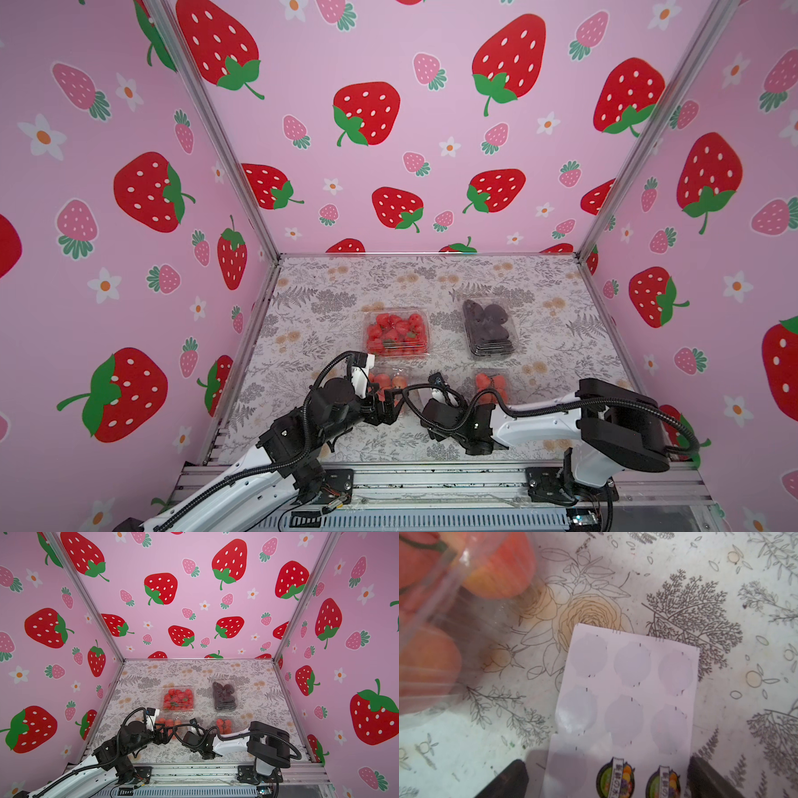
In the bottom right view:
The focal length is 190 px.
Question: Should the end effector go left or right so it's aligned with the white sticker sheet at (632, 689)?
Answer: Pretty sure it's right.

Question: In the direction the gripper is pointing, how far off is the white sticker sheet at (632, 689)?
Answer: I'd say 2.6 centimeters.

